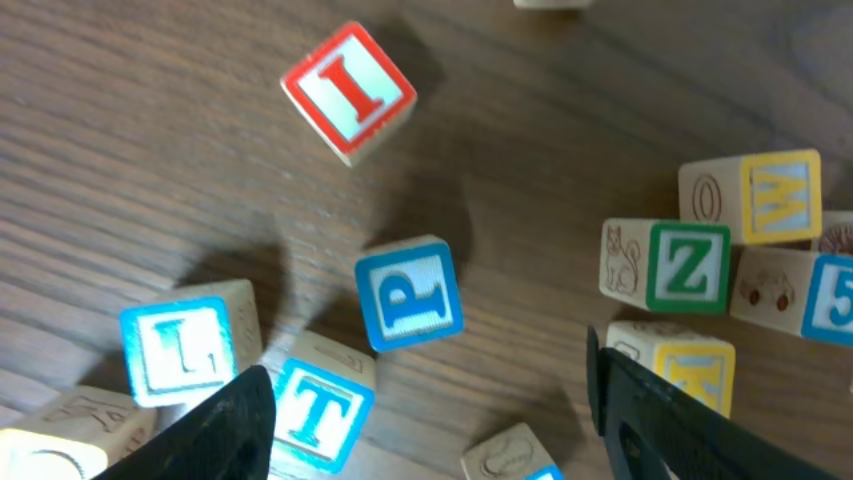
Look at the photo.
Query: Gripper fingertips — closer to the blue-faced block located at x=404, y=272 or the cube located at x=664, y=258?
Result: That's the blue-faced block.
